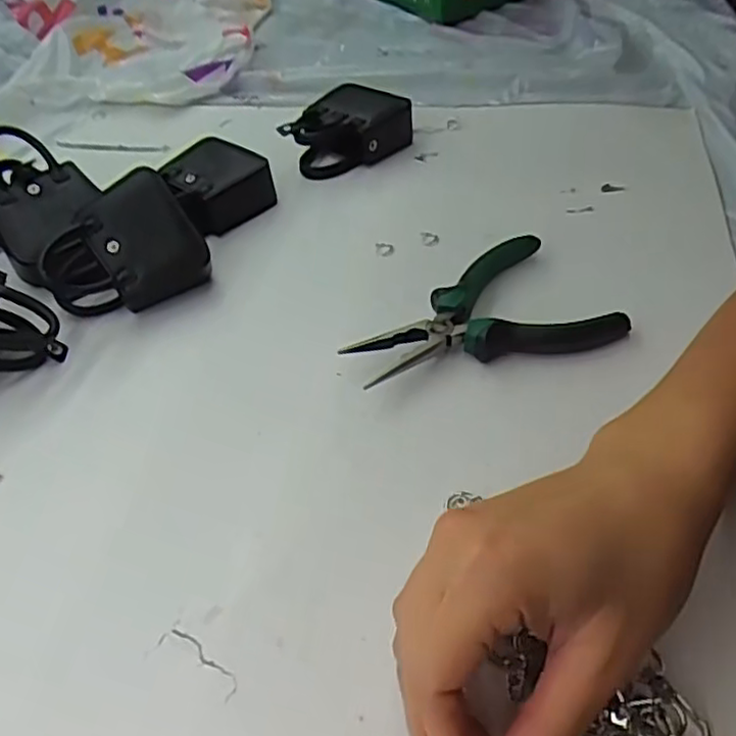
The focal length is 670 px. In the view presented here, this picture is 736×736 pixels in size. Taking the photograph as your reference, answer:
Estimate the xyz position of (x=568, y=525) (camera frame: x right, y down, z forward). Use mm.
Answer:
(62, 49, 210)

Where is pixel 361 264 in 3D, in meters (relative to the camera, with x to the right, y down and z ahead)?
(-0.004, -0.071, 0.465)

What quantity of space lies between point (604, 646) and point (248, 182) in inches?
15.62

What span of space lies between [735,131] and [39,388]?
54.6cm

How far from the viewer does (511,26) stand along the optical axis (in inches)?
28.76

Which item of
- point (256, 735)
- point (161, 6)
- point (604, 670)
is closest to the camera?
point (604, 670)

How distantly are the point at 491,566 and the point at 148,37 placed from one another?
790 mm

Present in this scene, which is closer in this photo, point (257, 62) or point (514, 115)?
point (514, 115)

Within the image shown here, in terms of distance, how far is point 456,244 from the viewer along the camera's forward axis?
1.554 feet

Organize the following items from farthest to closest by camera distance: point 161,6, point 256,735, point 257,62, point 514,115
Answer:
1. point 161,6
2. point 257,62
3. point 514,115
4. point 256,735

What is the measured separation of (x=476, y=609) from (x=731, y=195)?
0.404 meters

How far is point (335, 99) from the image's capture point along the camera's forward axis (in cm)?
55.5

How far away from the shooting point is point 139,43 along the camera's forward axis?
0.786 meters

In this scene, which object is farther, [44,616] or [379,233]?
[379,233]

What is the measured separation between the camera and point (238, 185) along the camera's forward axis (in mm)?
488

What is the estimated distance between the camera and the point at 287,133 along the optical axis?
0.515 metres

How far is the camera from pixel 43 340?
413 mm

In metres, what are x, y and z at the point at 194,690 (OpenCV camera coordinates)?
(-0.069, 0.129, 0.270)

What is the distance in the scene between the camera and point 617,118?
1.913ft

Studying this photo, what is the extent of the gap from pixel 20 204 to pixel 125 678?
1.067 feet

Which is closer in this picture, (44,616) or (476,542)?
(476,542)

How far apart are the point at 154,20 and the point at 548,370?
2.253ft

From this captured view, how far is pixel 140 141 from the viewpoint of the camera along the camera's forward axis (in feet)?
2.016
